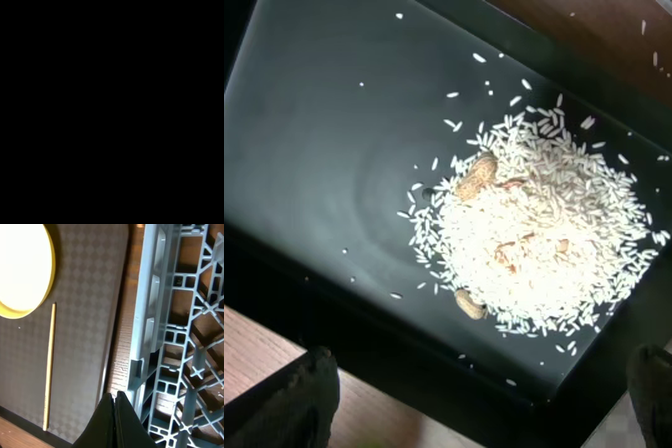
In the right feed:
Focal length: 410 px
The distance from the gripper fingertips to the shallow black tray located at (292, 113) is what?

I'd put it at 7.2 inches.

